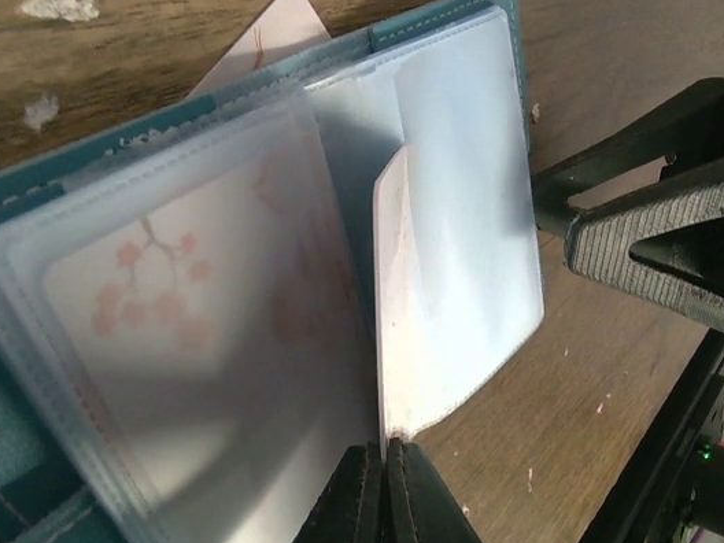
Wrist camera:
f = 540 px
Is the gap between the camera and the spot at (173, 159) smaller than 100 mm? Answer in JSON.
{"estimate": true}

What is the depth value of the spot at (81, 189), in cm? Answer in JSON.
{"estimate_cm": 6.8}

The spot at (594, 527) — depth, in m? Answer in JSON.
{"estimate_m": 0.305}

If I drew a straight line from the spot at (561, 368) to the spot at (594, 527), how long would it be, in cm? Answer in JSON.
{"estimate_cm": 14.6}

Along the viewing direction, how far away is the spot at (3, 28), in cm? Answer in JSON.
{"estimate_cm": 7.5}

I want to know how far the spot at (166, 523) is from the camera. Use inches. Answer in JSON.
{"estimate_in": 3.2}

